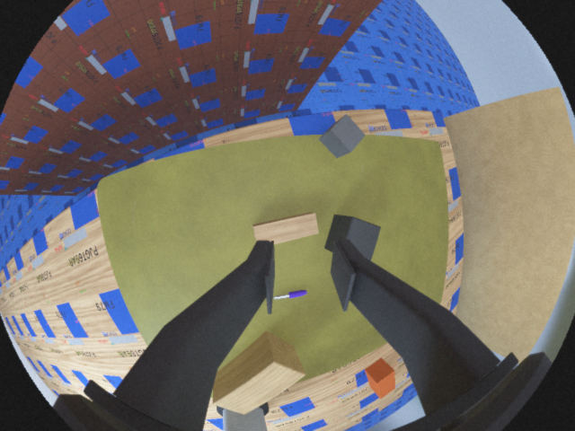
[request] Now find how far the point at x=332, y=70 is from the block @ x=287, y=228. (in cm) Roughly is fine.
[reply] Looks like 138 centimeters.
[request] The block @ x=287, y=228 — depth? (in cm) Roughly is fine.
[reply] The block @ x=287, y=228 sits about 19 centimeters away.
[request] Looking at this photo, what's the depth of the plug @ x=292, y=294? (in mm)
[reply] That's 203 millimeters.
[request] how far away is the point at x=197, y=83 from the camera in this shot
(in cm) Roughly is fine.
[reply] I'd say 47 centimeters.
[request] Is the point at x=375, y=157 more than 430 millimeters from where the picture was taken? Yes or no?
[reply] no
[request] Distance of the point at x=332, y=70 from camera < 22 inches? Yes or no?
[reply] no
